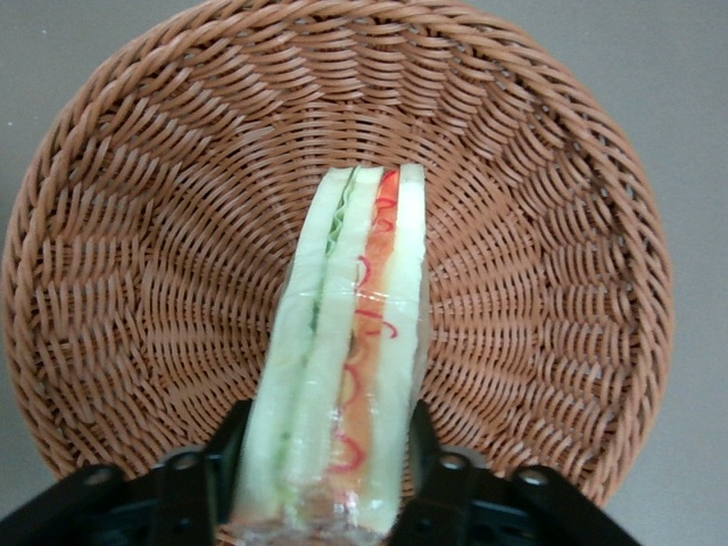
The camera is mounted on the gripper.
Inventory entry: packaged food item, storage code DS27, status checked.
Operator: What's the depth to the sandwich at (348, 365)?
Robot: 5.6 inches
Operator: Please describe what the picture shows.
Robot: The picture shows a black gripper at a sandwich in clear wrapping, above a round brown wicker basket on a grey surface.
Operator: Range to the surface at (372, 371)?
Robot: 5.6 inches
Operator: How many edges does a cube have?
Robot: Twelve edges.
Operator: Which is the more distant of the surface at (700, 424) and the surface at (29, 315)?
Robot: The surface at (700, 424)
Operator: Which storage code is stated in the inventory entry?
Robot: The stated storage code is DS27.
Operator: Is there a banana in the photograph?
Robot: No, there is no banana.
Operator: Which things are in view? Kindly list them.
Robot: A wrapped sandwich, a round woven basket, black gripper jaws and a plain grey surface are in view.
